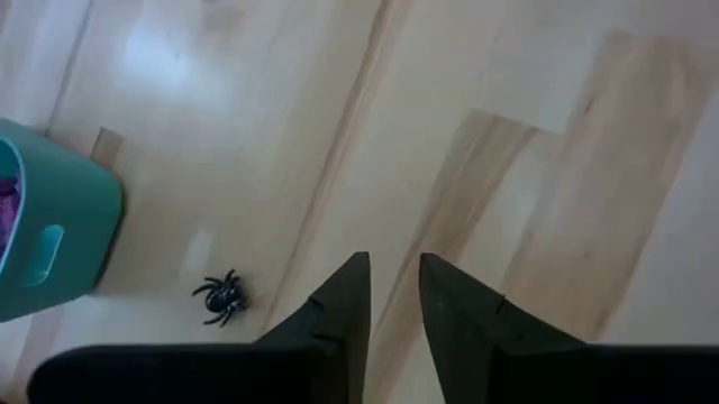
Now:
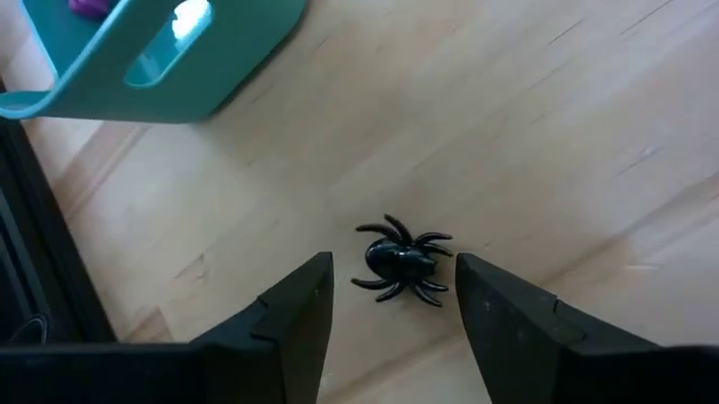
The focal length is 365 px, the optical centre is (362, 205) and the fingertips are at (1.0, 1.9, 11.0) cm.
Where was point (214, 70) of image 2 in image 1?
[80, 255]
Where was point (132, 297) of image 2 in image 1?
out of view
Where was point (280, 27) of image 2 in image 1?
[111, 214]
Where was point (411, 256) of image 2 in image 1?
[227, 292]
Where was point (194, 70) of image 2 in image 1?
[68, 260]
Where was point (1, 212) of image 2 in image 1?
out of view
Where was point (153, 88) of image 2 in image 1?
[45, 280]
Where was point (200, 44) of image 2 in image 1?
[63, 245]
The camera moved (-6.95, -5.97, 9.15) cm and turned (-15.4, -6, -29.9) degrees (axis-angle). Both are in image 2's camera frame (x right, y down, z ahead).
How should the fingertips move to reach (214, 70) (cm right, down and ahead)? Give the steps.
Same point in image 1: (80, 255)
Lens distortion: small
With the camera's turn undone = (80, 255) rotated by (15.4, 6, 29.9) degrees = (160, 25)
Parallax in x = 160 − 214 = -54 px
Pixels from centre = 160 − 362 = -202 px
Depth = (focal length × move right − pixels from centre × move ahead) / parallax = (365 × (-6.95) − (-202) × 9.15) / (-54) = (-2536.75 − (-1848.3)) / (-54) = -688.45 / (-54) = 12.7 cm
Right of the camera = (x − centre x) × depth / focal length = (214 − 362) × 12.7 / 365 = -5.1 cm
Down from the camera = (y − centre y) × depth / focal length = (70 − 205) × 12.7 / 365 = -4.7 cm
Offset = (right, down, depth) − fingertips = (-5.1, -4.7, 12.7) − (1.0, 1.9, 11.0) = (-6.1, -6.6, 1.7) cm
Between the fingers? no
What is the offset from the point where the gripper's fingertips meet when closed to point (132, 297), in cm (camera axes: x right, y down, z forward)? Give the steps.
Same point in image 1: out of view, so can't triangulate
Depth ≈ 17.1 cm
Right of the camera ≈ -10.9 cm
Down from the camera ≈ 4.4 cm
Offset = (right, down, depth) − fingertips = (-10.9, 4.4, 17.1) − (1.0, 1.9, 11.0) = (-11.9, 2.5, 6.1) cm
Between the fingers? no
